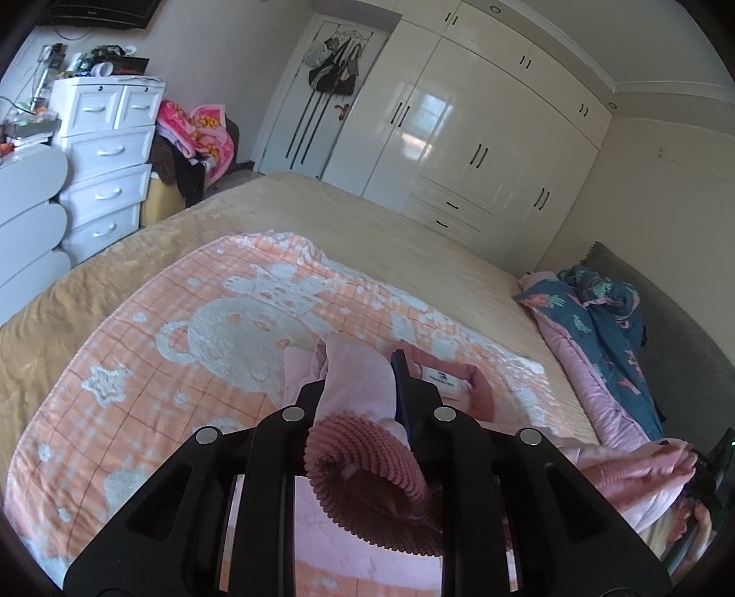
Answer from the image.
From the camera, how far is the tan bedspread @ [368, 230], in centimetres? Digits only. 112.3
Give a pixel on the peach bear blanket, and its distance along the optical axis in centimetres. [193, 349], 33.7 cm
Looking at this photo, would you say the spot at [477, 271] is nearer to the camera than the spot at [166, 385]? no
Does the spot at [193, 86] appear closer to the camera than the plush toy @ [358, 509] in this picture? can't see any plush toy
At which pixel can you see the wardrobe, and how far away, in centimetres? [460, 138], 214.5 cm
Is a pink garment visible? yes
